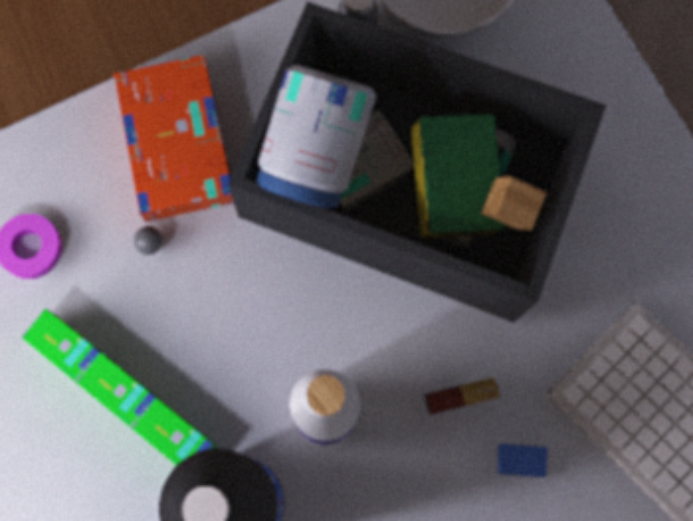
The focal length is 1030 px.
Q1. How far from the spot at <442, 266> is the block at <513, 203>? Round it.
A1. 9 centimeters.

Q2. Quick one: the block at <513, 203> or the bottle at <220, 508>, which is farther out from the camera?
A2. The block.

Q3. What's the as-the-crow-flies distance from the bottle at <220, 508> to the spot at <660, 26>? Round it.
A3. 92 centimeters.

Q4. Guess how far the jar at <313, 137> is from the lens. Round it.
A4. 92 centimeters.

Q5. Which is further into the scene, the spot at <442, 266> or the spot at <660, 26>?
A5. The spot at <660, 26>.

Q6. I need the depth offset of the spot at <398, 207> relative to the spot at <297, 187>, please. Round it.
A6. 14 centimeters.

